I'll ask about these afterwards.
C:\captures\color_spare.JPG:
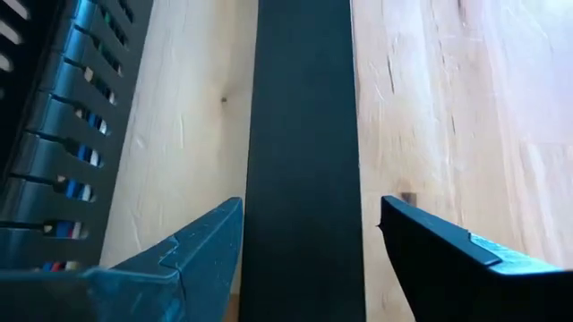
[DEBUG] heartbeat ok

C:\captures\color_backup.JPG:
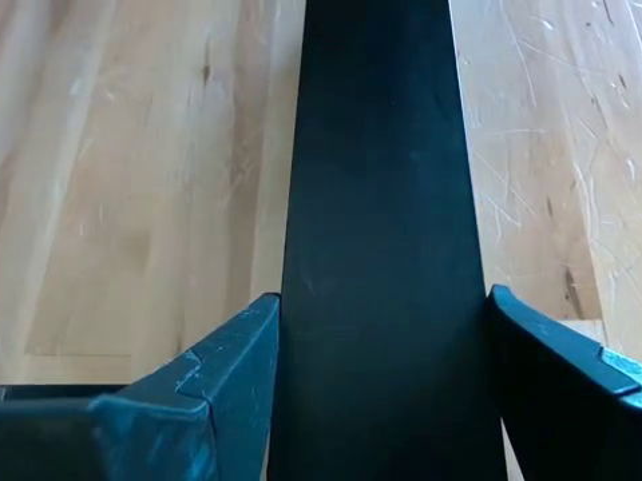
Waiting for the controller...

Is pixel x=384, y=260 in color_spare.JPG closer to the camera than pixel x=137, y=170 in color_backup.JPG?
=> yes
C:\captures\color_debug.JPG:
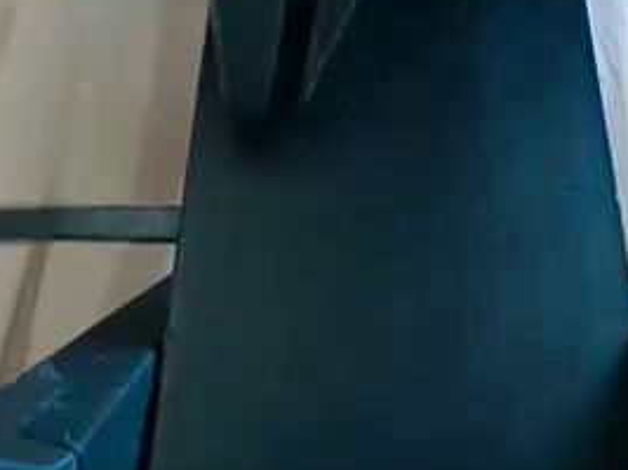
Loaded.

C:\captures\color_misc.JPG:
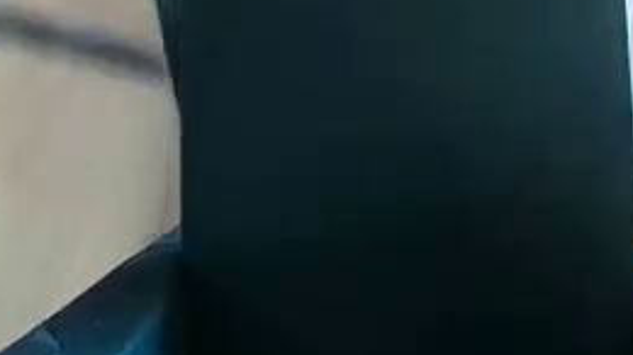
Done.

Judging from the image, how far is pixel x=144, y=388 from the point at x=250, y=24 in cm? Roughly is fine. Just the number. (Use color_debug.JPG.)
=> 4
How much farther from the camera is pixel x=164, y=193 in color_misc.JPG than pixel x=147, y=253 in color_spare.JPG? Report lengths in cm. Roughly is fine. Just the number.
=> 14
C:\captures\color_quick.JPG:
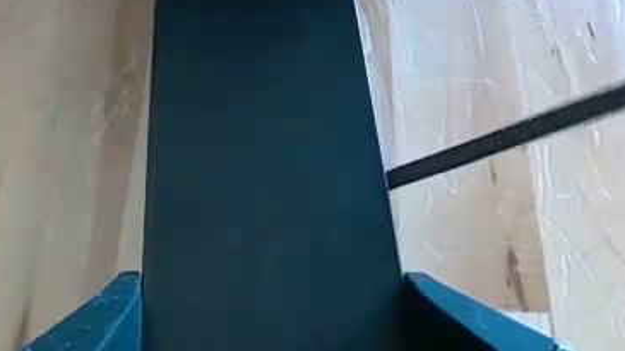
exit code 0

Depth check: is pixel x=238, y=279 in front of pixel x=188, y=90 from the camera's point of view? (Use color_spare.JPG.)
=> yes
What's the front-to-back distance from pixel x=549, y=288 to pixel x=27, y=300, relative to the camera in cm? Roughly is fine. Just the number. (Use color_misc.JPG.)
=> 11
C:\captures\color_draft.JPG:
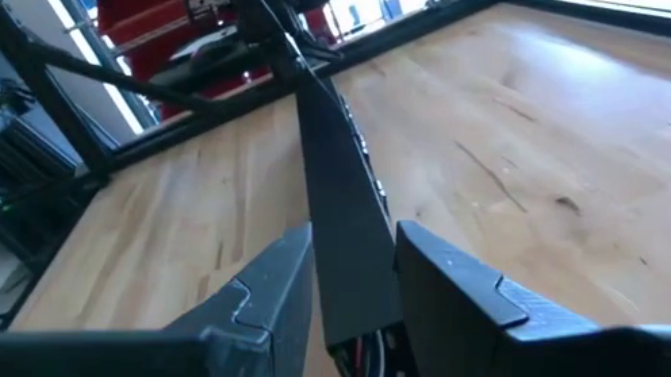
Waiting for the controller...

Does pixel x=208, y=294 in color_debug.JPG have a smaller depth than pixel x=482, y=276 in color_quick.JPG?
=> yes
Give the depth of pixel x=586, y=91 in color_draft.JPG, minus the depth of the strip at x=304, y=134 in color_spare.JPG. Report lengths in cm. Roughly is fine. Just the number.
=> 25
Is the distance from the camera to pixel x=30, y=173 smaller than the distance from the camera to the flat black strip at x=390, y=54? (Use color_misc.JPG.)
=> no
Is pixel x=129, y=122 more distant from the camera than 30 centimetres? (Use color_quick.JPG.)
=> no
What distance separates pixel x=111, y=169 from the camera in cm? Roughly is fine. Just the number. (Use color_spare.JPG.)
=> 13
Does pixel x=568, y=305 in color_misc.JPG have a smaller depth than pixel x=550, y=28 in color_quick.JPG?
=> yes
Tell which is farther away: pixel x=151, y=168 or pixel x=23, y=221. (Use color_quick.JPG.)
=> pixel x=23, y=221
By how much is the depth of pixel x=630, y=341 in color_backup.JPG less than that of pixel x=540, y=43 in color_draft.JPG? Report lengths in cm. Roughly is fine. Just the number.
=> 35
